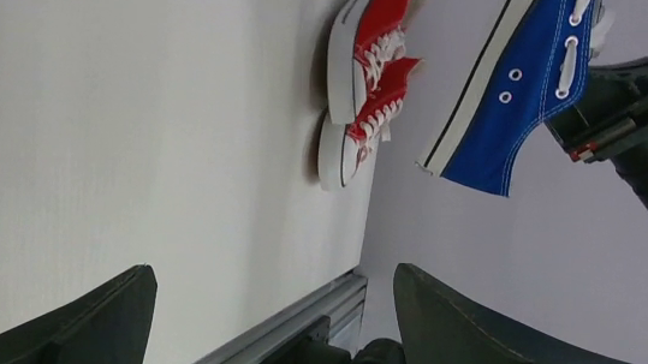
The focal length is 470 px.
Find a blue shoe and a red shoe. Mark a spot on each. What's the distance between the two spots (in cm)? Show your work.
Blue shoe: pixel (529, 71), depth: about 34.5 cm
Red shoe: pixel (372, 25), depth: about 51.0 cm
Gap across the image: about 12.9 cm
Depth gap = 51.0 - 34.5 = 16.5 cm
Total distance = sqrt(gap across the image^2 + depth gap^2) = sqrt(12.9^2 + 16.5^2) = 20.9 cm
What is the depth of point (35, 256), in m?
0.247
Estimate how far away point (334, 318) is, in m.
0.742
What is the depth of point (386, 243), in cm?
86.2
